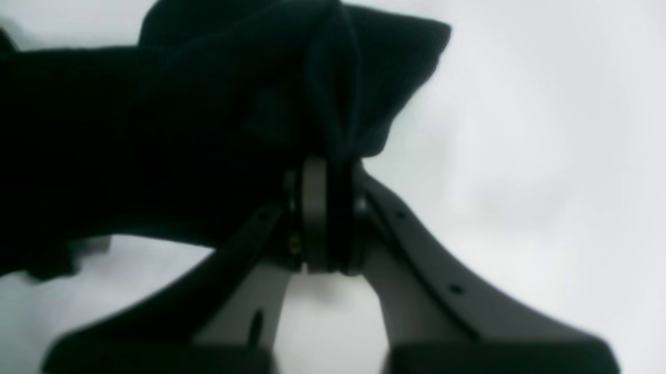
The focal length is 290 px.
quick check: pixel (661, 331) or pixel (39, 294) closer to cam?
Pixel (661, 331).
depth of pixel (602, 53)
0.171 m.
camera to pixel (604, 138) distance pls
0.167 m.
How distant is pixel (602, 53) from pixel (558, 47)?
0.027 m.
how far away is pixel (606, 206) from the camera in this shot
0.165 m.
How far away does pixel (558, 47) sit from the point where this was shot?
0.173 m.
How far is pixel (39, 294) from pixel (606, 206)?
0.363 m.
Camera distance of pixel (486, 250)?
0.168 m.
